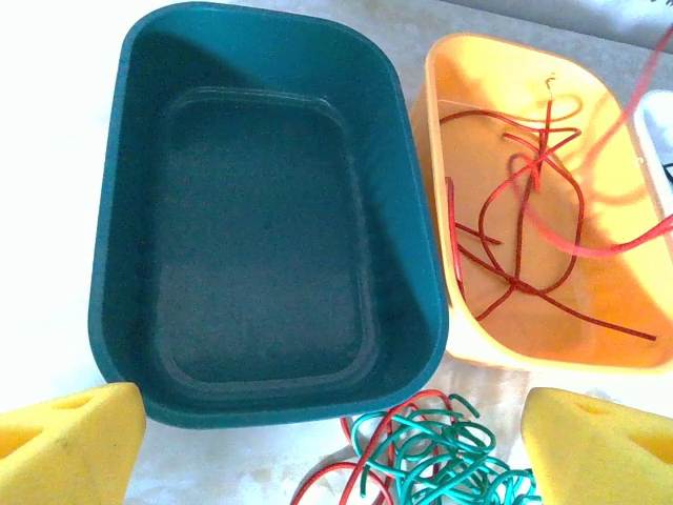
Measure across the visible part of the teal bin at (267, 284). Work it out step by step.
Actual size ≈ 16.2 cm
Edge pixels: (99, 215), (428, 215)
Apparent size = 428 − 99 = 329 px
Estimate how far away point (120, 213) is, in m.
0.198
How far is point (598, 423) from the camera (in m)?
0.072
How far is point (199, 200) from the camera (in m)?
0.267
